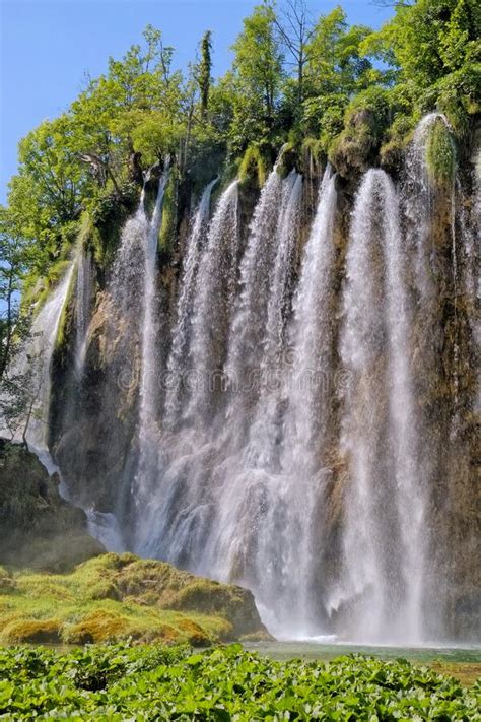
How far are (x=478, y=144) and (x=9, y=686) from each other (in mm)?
20970

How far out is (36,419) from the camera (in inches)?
1324

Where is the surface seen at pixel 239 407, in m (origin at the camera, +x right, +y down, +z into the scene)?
(-0.02, 1.72, 26.06)

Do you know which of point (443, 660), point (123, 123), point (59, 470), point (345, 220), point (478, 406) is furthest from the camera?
point (123, 123)

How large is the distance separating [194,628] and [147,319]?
58.6 ft

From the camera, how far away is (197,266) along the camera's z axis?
29.3m

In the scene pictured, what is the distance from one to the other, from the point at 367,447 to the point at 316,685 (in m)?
15.6

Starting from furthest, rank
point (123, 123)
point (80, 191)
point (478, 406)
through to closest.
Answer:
point (80, 191)
point (123, 123)
point (478, 406)

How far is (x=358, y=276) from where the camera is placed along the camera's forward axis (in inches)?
919

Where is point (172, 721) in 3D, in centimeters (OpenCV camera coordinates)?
(-50, 261, 512)

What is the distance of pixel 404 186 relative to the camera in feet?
76.5

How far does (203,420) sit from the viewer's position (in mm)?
27188

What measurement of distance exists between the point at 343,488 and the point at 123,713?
16.5 meters

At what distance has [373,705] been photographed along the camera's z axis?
5.29m

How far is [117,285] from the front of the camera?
3275 centimetres

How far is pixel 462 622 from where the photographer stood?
18.1 metres

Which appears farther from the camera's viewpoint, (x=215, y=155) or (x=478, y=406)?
(x=215, y=155)

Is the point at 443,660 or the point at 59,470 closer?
the point at 443,660

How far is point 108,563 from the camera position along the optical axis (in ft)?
65.1

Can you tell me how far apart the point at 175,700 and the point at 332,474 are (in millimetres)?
16489

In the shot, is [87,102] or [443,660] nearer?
[443,660]

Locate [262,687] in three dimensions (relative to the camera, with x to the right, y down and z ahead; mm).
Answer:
(191, 2862, 6184)

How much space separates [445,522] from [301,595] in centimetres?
454
